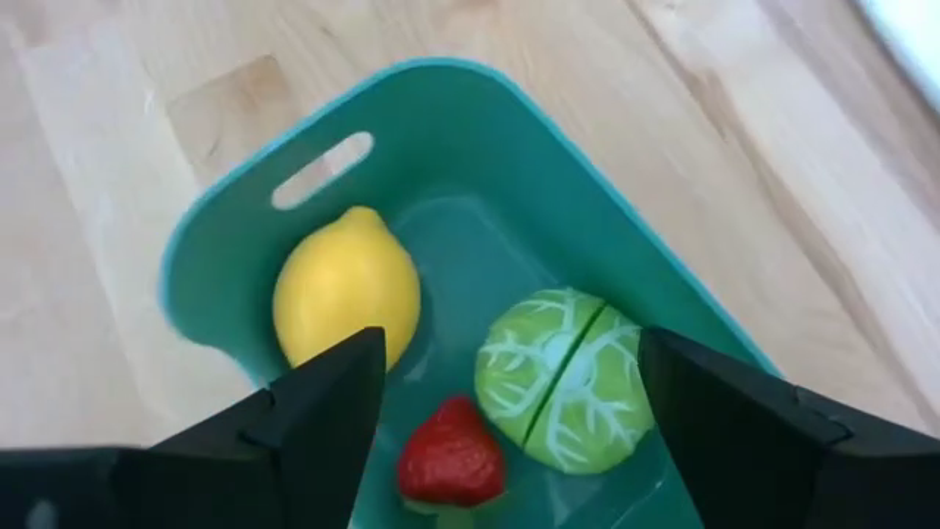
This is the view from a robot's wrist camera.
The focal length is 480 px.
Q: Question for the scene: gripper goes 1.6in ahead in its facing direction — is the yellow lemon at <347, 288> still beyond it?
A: no
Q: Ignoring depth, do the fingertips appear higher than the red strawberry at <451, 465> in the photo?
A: Yes.
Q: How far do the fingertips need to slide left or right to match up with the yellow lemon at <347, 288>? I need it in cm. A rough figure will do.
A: Looks like 5cm left.
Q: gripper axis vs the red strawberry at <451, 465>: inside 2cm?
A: no
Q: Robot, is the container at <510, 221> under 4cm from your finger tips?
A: no
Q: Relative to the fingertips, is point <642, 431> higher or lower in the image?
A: In the image, point <642, 431> appears lower than the fingertips.
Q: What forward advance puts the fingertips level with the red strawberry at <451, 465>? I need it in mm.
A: The red strawberry at <451, 465>: 7mm.
